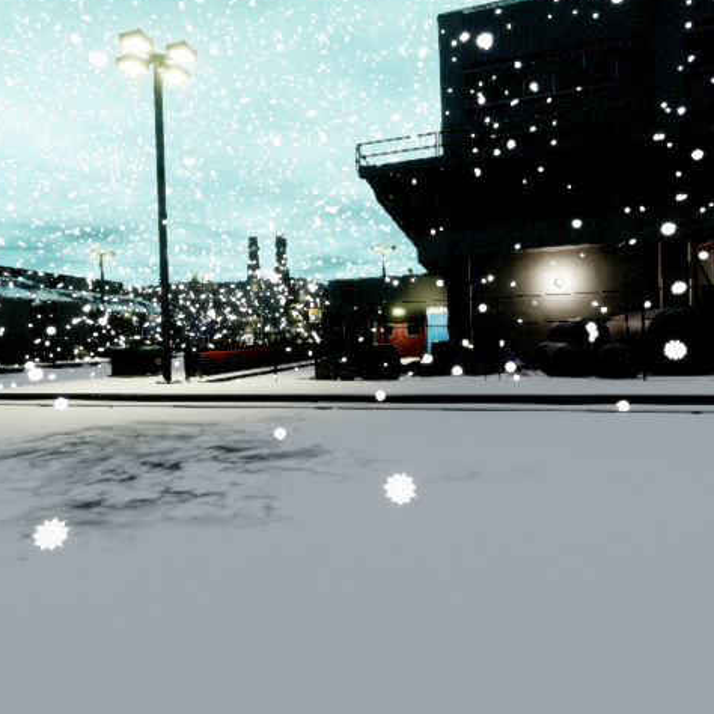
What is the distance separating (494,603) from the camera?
268 centimetres

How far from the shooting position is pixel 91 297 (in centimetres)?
5969

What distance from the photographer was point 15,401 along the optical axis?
12.6m

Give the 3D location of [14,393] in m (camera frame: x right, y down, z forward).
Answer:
(-9.30, 0.98, 12.82)

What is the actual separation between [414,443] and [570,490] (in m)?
2.41

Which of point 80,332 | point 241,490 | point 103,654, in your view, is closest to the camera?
point 103,654

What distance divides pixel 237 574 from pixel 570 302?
19.5m

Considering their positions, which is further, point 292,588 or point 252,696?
point 292,588

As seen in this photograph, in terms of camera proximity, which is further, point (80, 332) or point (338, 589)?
point (80, 332)

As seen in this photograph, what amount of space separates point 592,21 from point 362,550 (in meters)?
23.4

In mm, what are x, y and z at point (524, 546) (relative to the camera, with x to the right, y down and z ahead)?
(1133, 1273, 3357)

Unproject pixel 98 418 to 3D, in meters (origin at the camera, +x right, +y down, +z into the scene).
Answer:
(-5.30, 1.23, 9.76)

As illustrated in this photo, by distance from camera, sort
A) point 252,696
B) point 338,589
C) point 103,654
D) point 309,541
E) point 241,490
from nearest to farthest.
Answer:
1. point 252,696
2. point 103,654
3. point 338,589
4. point 309,541
5. point 241,490

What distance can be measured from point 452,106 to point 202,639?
22.1m

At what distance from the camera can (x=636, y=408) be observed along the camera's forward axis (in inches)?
340

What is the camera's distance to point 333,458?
5882 mm

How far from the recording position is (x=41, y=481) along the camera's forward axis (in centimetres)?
520

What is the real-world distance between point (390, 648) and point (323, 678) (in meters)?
0.35

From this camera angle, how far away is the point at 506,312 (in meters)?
20.4

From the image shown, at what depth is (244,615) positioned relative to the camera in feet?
8.54

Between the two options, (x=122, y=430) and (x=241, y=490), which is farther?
(x=122, y=430)

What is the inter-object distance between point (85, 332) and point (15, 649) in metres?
36.5

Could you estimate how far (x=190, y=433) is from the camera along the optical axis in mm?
7833
